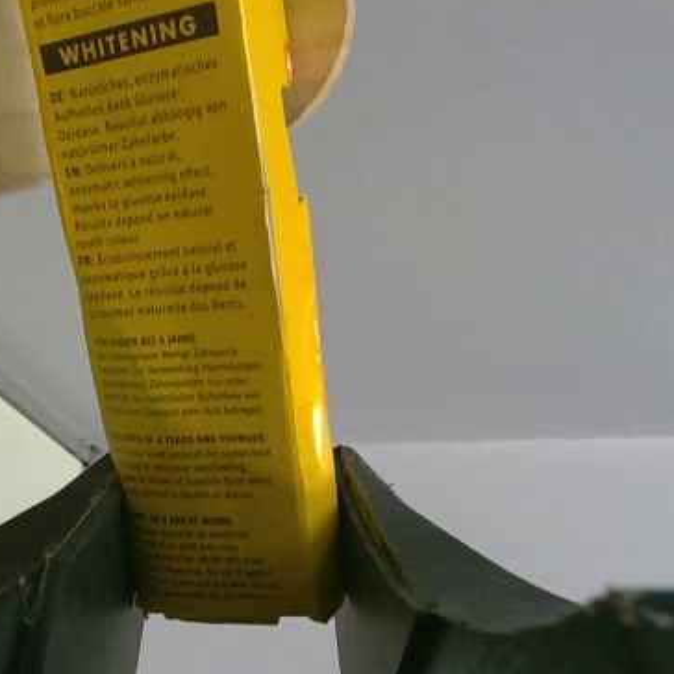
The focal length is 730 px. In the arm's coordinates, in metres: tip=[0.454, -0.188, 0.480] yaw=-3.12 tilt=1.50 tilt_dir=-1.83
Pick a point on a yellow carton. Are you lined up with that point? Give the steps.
Yellow carton: pixel (154, 17)
Going straight down, the gripper lands at: (96, 465)
Offset right in the image ≈ -0.075 m, ignoring height (the point only appears right of the landing spot because of the viewpoint)
Offset up in the image ≈ 0.038 m
Image right, in the arm's axes = (cos(yaw), sin(yaw)) = (cos(-3.12), sin(-3.12)) = (-1.000, -0.022)
Image up, in the arm's axes = (-sin(yaw), cos(yaw)) = (0.022, -1.000)
Move = offset right * image right + offset up * image up = -0.075 * (-1.000, -0.022) + 0.038 * (0.022, -1.000) = (0.076, -0.036) m
New position = tip + move = (0.454, -0.188) + (0.076, -0.036) = (0.530, -0.224) m
Distance to move = sqrt(0.076^2 + (-0.036)^2) = 0.084 m
Lined up (within 0.02 m)? 0.084 >= 0.02, so no
